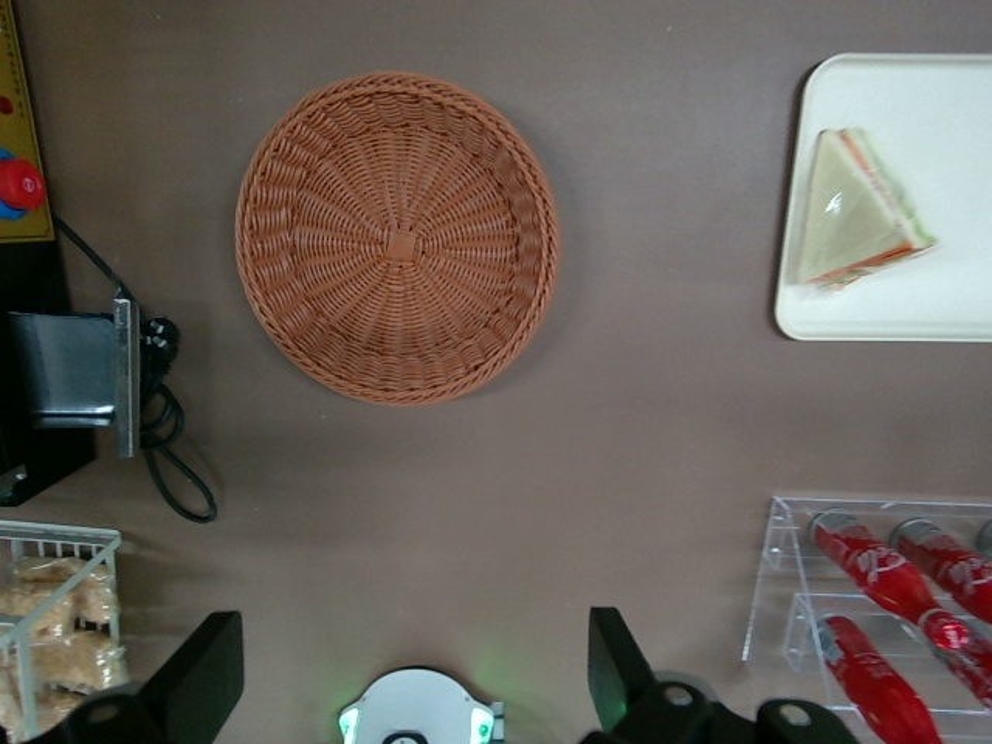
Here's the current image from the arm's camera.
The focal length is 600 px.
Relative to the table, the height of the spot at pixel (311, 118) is 4.6 centimeters.
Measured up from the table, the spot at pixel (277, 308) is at 4.2 centimeters.
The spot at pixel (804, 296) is 0.0 centimeters above the table.
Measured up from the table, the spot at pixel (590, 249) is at 0.0 centimeters.
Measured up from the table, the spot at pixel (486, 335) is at 2.9 centimeters.
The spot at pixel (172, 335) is 1.9 centimeters above the table.
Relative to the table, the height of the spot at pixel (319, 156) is 1.8 centimeters.
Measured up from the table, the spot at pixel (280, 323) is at 4.6 centimeters.
